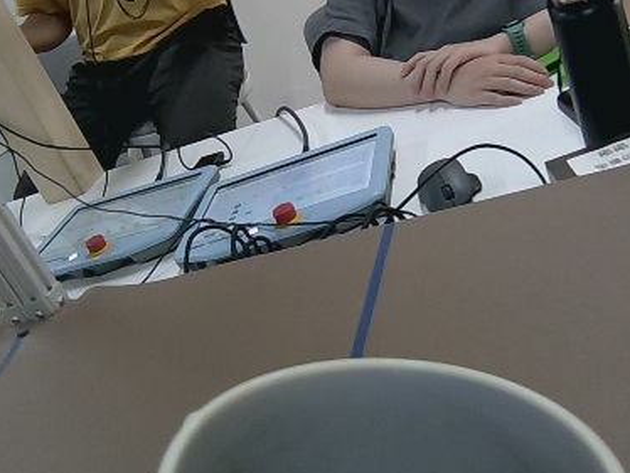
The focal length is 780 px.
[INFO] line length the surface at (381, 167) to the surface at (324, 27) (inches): 17.8
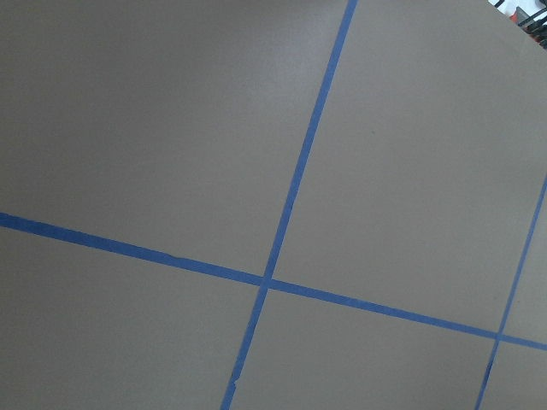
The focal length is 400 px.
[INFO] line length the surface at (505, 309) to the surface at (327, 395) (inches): 12.1
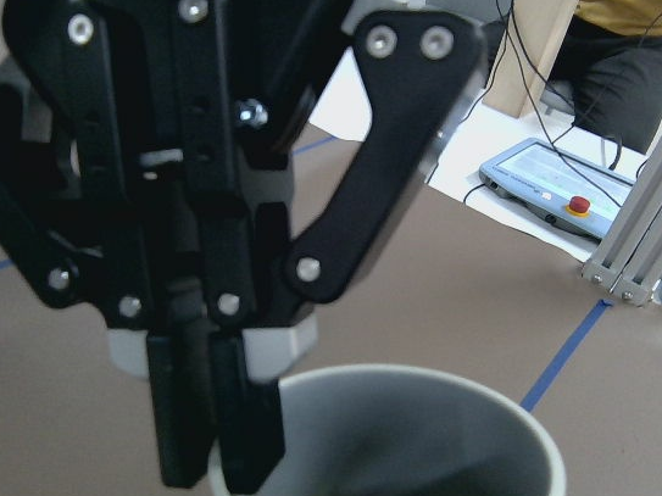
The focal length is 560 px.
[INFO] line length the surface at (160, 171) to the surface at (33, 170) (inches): 1.4
